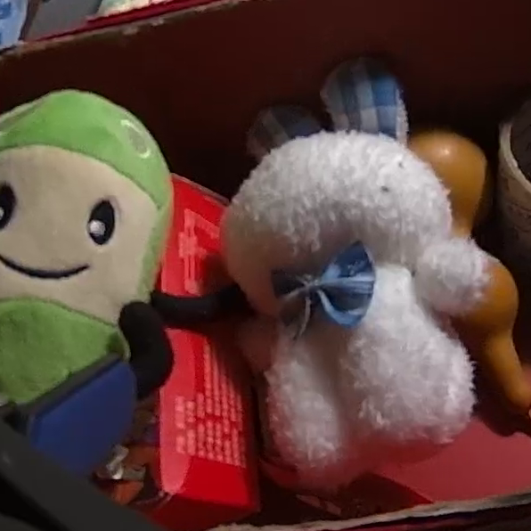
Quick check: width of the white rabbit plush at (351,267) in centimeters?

7.7 cm.

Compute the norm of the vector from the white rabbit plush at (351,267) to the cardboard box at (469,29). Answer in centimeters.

11.4 cm.

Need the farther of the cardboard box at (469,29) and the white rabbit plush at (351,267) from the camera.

The cardboard box.

